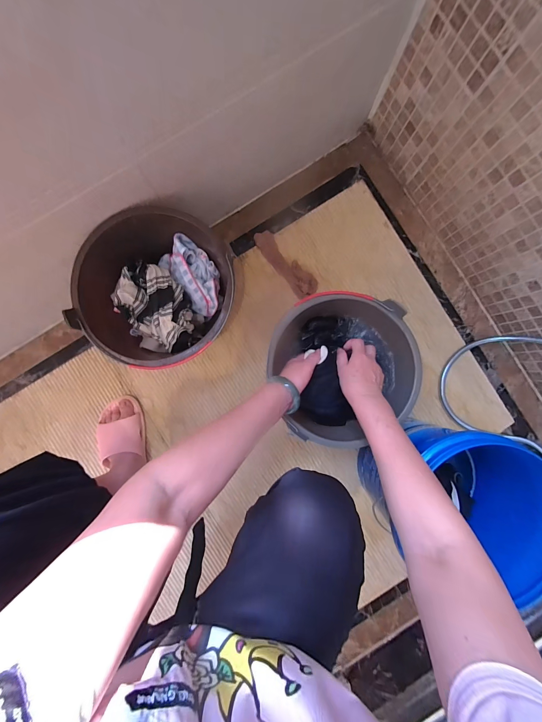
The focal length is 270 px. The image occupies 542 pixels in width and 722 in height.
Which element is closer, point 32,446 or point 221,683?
point 221,683

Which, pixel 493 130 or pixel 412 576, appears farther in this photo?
pixel 493 130

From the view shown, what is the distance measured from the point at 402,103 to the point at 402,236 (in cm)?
23.7

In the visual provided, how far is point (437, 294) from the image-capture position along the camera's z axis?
0.641 metres

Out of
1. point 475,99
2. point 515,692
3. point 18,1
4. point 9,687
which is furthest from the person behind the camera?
point 475,99

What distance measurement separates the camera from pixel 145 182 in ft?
1.377

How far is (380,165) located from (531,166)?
0.301 meters

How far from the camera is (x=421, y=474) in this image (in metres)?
0.340

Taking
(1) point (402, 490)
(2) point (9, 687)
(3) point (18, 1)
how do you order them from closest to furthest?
(2) point (9, 687)
(3) point (18, 1)
(1) point (402, 490)

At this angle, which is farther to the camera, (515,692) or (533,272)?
(533,272)

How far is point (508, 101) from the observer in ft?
1.282

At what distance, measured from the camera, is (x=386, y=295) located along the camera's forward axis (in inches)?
25.00

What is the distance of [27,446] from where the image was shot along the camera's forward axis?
593mm

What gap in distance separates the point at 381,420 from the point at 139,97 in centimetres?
51.1

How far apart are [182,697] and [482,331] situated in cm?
78.7

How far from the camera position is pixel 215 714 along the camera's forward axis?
0.188 metres

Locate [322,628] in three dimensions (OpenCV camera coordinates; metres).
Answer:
(0.059, 0.305, 0.310)

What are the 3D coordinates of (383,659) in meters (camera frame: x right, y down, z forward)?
(0.240, 0.640, 0.583)

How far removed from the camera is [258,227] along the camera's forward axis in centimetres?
63.4

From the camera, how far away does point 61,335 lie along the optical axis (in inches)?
24.35

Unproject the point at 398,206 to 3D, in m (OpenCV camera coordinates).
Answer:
(0.297, -0.361, 0.636)

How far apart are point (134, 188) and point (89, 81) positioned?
0.150 metres

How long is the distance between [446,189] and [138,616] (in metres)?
0.777
